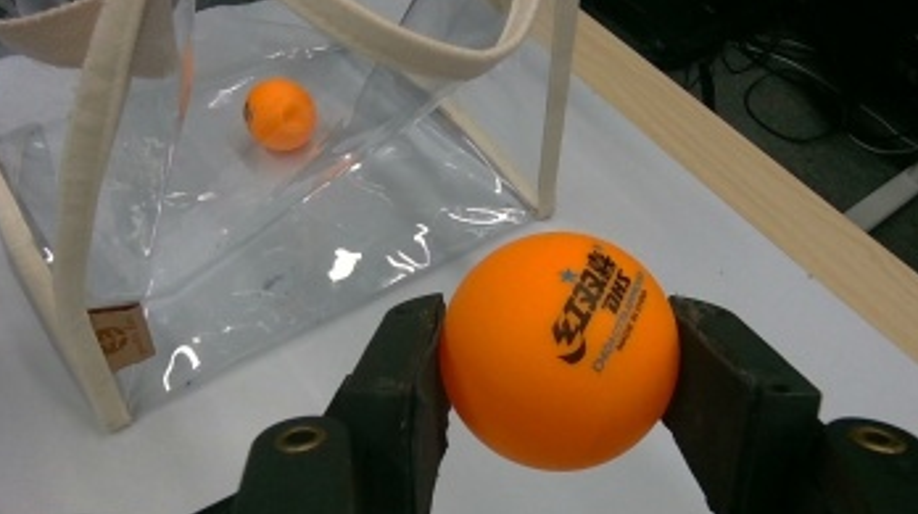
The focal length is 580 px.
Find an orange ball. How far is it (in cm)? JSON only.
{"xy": [280, 117], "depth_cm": 31.8}
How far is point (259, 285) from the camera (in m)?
0.292
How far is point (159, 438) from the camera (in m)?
0.244
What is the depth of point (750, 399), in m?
0.070
